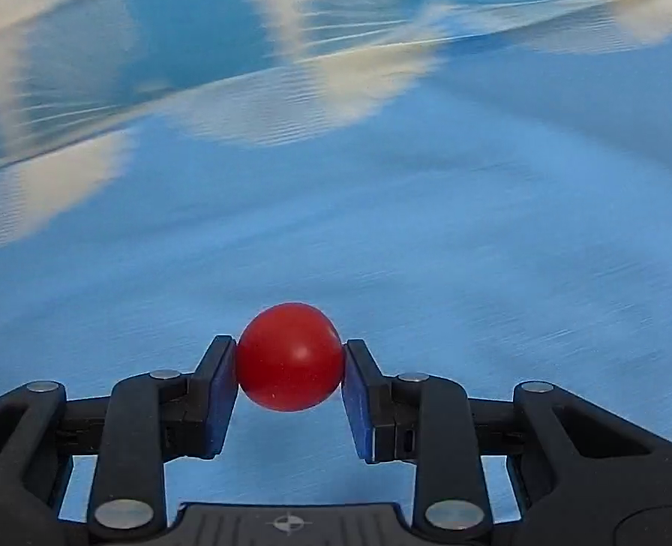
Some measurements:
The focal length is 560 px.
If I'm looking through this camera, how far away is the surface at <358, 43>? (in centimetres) ~49.0 centimetres
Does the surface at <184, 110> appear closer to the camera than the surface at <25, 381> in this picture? no
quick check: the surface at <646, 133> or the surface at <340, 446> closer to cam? the surface at <340, 446>
